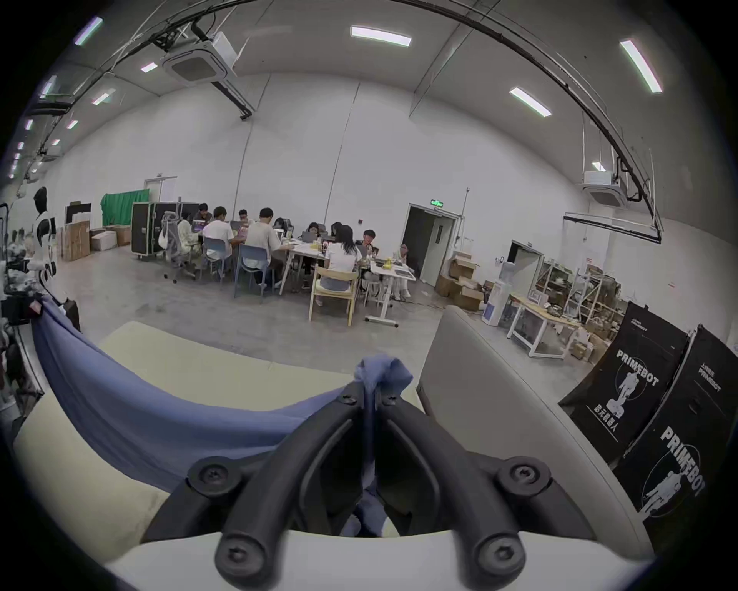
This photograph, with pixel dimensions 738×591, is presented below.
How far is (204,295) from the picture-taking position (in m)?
2.58

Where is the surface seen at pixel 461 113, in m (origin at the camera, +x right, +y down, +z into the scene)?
(2.694, -5.320, 4.551)

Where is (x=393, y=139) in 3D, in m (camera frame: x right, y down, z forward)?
(0.632, -4.095, 4.756)

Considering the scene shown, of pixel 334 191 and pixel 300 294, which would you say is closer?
pixel 300 294

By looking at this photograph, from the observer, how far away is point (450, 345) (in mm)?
917

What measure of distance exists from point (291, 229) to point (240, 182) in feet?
8.09

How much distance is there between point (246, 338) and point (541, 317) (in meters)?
4.34

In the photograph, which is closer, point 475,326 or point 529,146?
point 475,326

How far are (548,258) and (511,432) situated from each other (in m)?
9.03

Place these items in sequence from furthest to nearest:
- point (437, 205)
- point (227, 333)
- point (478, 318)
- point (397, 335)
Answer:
point (437, 205) → point (478, 318) → point (397, 335) → point (227, 333)

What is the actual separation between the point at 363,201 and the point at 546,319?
482.6 cm

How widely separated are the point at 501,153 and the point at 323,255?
6.41 m

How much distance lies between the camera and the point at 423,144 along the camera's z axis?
485.7cm

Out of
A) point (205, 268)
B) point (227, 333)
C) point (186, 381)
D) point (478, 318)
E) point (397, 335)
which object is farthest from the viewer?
point (478, 318)

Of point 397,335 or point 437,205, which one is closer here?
point 397,335

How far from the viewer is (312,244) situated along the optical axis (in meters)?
3.60

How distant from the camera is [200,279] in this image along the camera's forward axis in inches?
119.88

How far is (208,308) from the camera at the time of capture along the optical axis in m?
2.32

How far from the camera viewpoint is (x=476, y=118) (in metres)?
4.60

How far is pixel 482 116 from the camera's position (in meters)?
4.46

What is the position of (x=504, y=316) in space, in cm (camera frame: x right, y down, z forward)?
(321.4, 47.6, 454.0)

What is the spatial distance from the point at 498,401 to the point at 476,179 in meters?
6.63

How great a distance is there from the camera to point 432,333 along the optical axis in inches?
124.54
